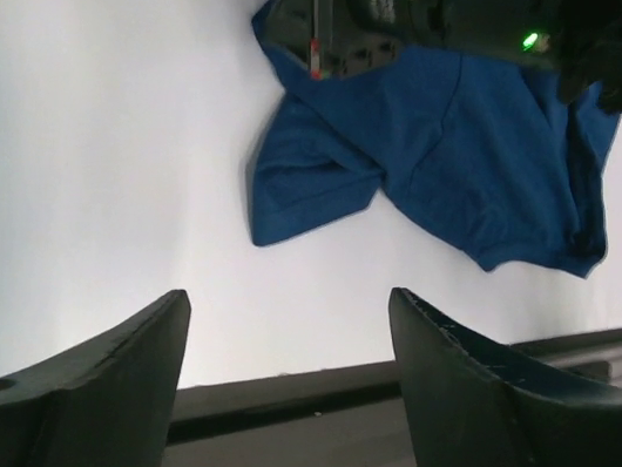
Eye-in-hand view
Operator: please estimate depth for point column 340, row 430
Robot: about 15.4 inches
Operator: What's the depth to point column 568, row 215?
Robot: about 20.8 inches
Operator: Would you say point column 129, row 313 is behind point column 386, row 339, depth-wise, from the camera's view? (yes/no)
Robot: no
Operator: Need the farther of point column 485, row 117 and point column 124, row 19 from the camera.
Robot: point column 485, row 117
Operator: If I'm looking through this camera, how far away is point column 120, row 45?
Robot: about 10.8 inches
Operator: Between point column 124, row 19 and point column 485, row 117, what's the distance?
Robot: about 12.4 inches
